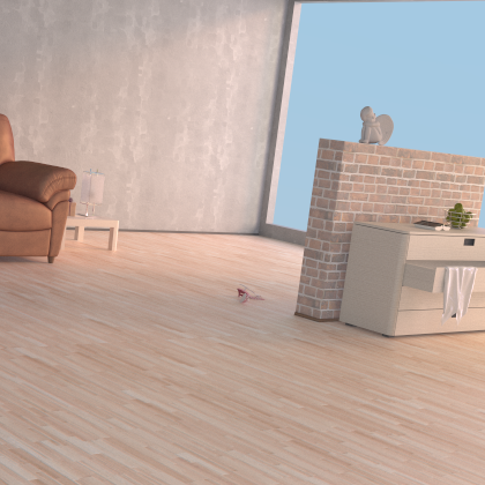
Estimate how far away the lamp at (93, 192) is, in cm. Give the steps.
Edges: (91, 170), (88, 208)
Real size ≈ 30.1 cm
Size in the image = √((91 − 88)² + (208 − 170)²) = 38 px
Focal length ≈ 1020 px
Distance from the camera = focal length × real size / size in the image = 1020 × 30.1 / 38 = 807.9 cm
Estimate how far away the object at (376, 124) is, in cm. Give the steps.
Edges: (370, 106), (370, 143)
Real size ≈ 22.2 cm
Size in the image = 143 − 106 = 37 px
Distance from the camera = focal length × real size / size in the image = 1020 × 22.2 / 37 = 612.0 cm
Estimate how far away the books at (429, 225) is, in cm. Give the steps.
Edges: (415, 222), (449, 230)
Real size ≈ 20.8 cm
Size in the image = √((449 − 415)² + (230 − 222)²) = 35 px
Distance from the camera = focal length × real size / size in the image = 1020 × 20.8 / 35 = 606.2 cm
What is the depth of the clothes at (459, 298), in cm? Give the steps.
Edges: (462, 267), (458, 324)
Real size ≈ 32.2 cm
Size in the image = √((462 − 458)² + (324 − 267)²) = 57 px
Distance from the camera = focal length × real size / size in the image = 1020 × 32.2 / 57 = 576.2 cm
